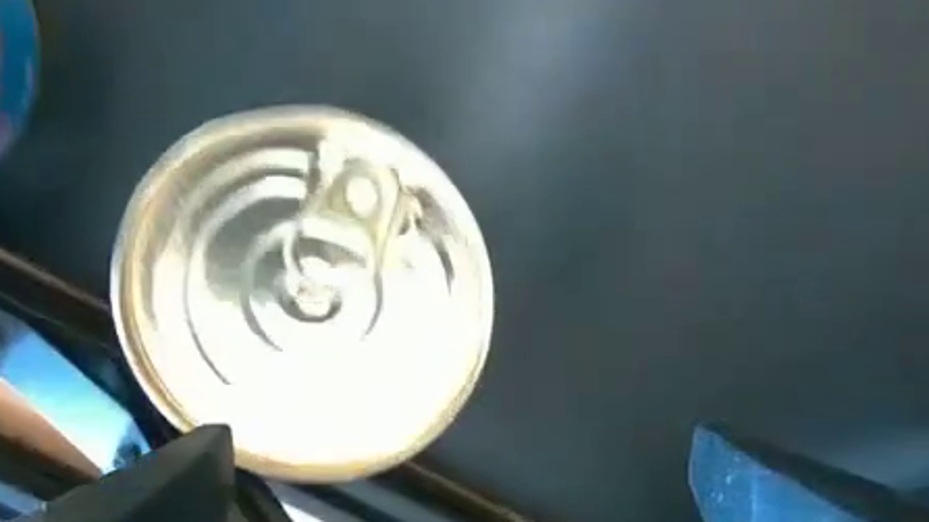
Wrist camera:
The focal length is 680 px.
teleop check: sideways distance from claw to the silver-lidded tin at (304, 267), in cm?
Around 3.3 centimetres to the left.
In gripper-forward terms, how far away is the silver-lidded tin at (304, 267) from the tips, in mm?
52 millimetres ahead.
